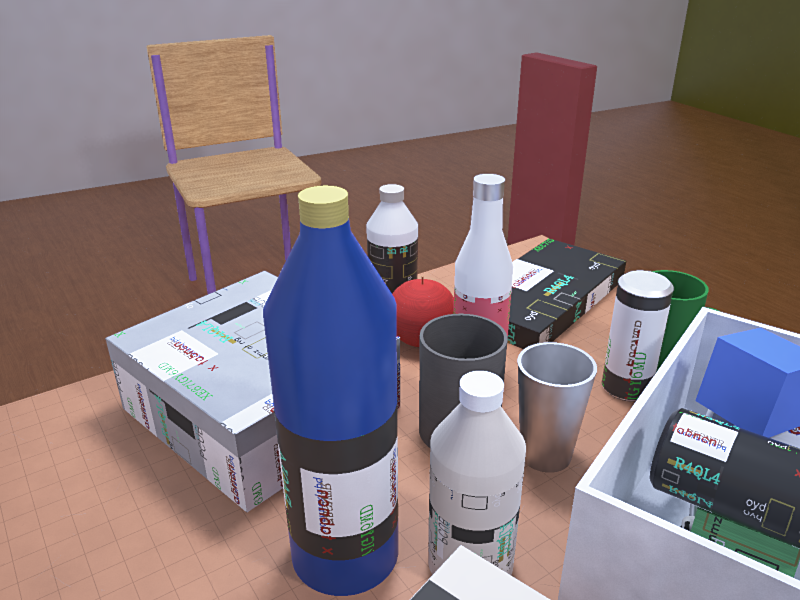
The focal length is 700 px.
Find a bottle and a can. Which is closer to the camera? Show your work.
Bottle: at (476, 477), depth ≈ 47.9 cm
Can: at (636, 333), depth ≈ 70.5 cm
Depths: 47.9 < 70.5
Closer to the camera: bottle
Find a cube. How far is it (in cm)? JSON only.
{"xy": [754, 382], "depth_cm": 56.5}
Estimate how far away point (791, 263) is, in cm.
276.4
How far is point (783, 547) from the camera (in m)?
0.499
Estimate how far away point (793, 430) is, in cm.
59.5
